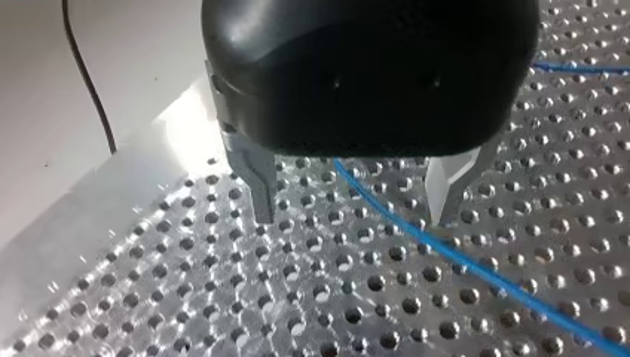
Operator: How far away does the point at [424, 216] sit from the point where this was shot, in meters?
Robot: Estimated at 0.249 m.
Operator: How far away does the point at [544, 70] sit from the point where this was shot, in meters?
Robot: Estimated at 0.300 m.
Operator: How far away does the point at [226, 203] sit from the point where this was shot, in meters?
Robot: Estimated at 0.269 m.
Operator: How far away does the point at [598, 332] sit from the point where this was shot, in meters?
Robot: Estimated at 0.205 m.
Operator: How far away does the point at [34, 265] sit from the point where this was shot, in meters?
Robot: Estimated at 0.260 m.
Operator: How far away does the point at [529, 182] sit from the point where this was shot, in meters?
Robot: Estimated at 0.254 m.
